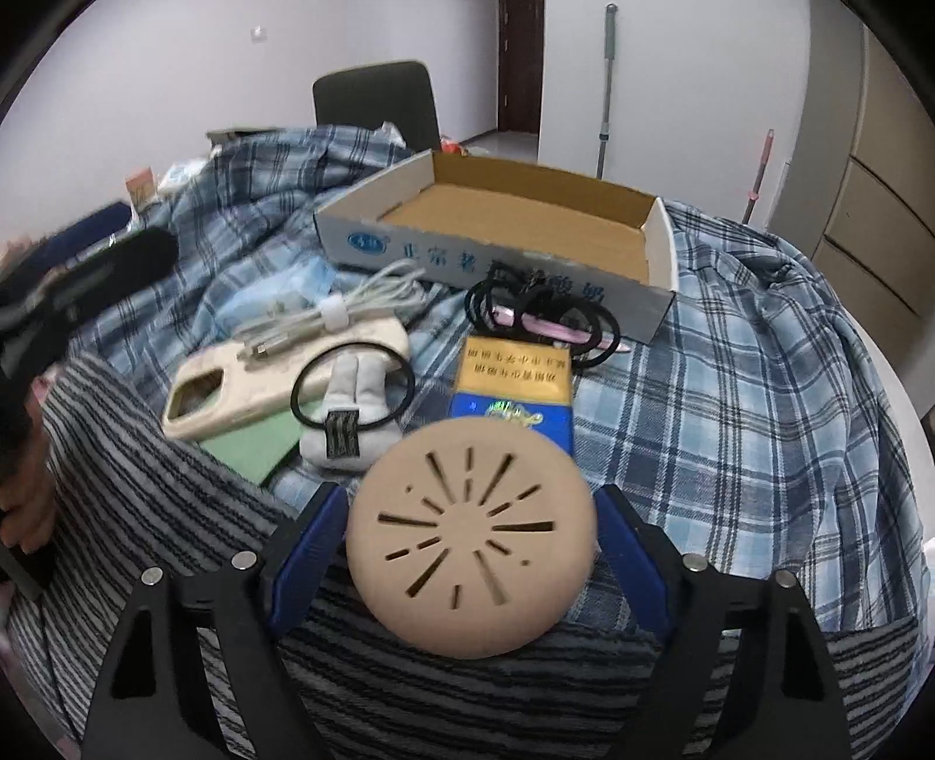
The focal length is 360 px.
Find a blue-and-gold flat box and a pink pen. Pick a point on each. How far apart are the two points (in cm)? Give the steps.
Blue-and-gold flat box: at (513, 385), depth ≈ 15.8 cm
Pink pen: at (555, 330), depth ≈ 19.8 cm
Offset in the image plane ≈ 4.4 cm
Depth offset = 19.8 - 15.8 = 4.0 cm
Straight-line distance = √(offset in the image plane² + depth offset²) = √(4.4² + 4.0²) = 5.9 cm
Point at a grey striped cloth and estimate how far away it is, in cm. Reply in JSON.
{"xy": [175, 526], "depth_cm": 10.5}
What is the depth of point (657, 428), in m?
0.16
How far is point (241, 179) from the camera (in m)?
0.30
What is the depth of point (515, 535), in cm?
9.9
